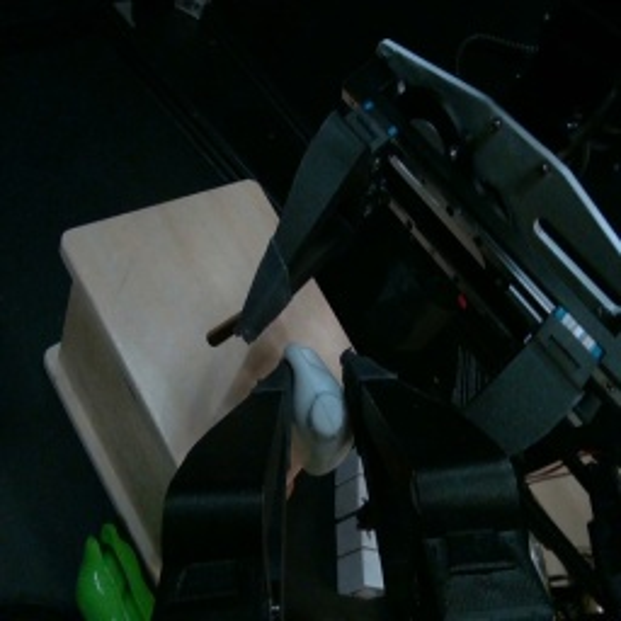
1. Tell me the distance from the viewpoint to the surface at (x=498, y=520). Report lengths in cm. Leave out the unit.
7.1
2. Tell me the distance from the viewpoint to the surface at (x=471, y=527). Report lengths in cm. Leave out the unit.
7.1
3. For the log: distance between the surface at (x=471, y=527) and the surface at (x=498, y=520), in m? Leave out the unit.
0.005
